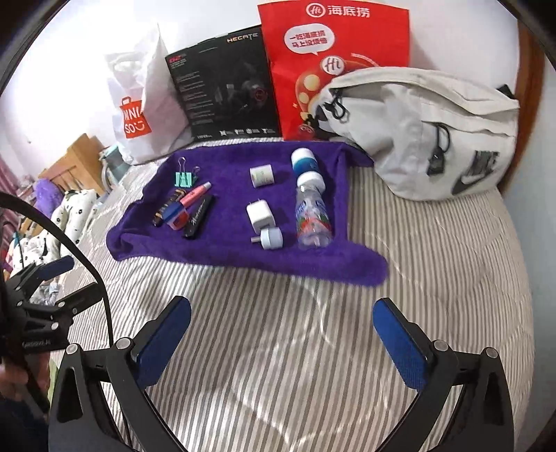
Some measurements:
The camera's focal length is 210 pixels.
- nearer to lens (the spot at [206, 142] / the spot at [254, 305]): spot at [254, 305]
- nearer to lens (the spot at [373, 186] / the spot at [190, 118]): spot at [373, 186]
- the spot at [263, 102] depth estimate (m): 0.341
- the spot at [199, 380] camera depth (m): 0.177
- the spot at [379, 209] range from camera (m): 0.267
- point-to-point distance the spot at [206, 142]–the spot at [190, 118] (m): 0.073
